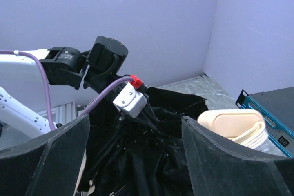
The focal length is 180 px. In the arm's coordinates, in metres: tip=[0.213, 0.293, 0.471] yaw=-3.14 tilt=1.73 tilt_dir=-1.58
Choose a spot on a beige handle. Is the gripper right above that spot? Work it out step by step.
Beige handle: at (230, 122)
Going straight down, the gripper lands at: (143, 183)
Offset right in the image ≈ 0.087 m
Offset up in the image ≈ 0.008 m
Image right, in the arm's axes = (cos(yaw), sin(yaw)) = (cos(-3.14), sin(-3.14)) = (-1.000, -0.002)
Image up, in the arm's axes = (-sin(yaw), cos(yaw)) = (0.002, -1.000)
Move = offset right × image right + offset up × image up = 0.087 × (-1.000, -0.002) + 0.008 × (0.002, -1.000) = (-0.087, -0.008) m
Goal = tip + move = (0.213, 0.293) + (-0.087, -0.008) = (0.126, 0.285) m
Distance to move = √((-0.087)² + (-0.008)²) = 0.087 m
Lined up (within 0.02 m)? 0.087 ≥ 0.02, so no
